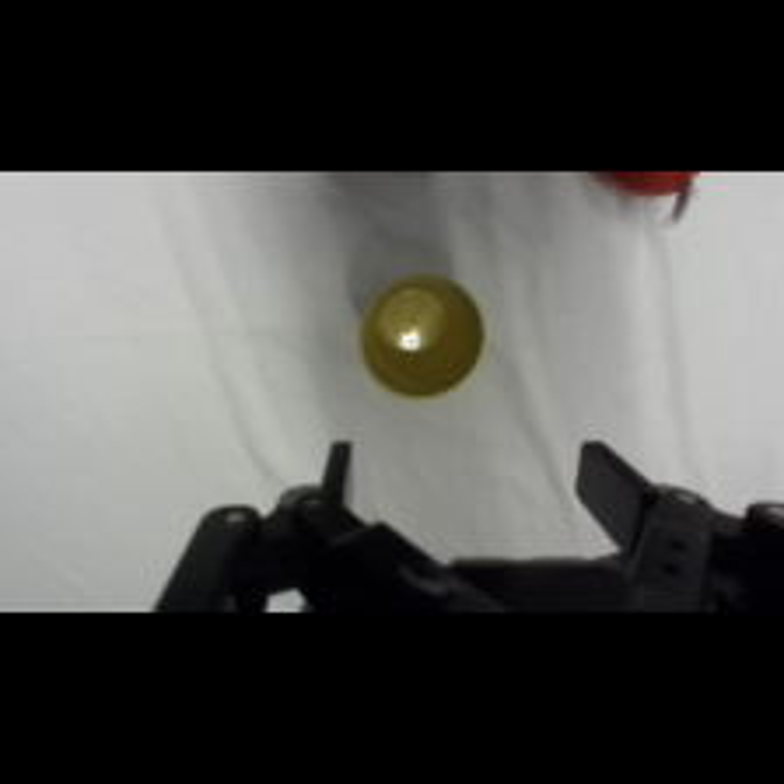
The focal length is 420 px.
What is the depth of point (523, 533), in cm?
40.1
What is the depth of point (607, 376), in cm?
35.7
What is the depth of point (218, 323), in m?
0.342
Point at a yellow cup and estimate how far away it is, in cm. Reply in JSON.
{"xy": [421, 337], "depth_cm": 33.8}
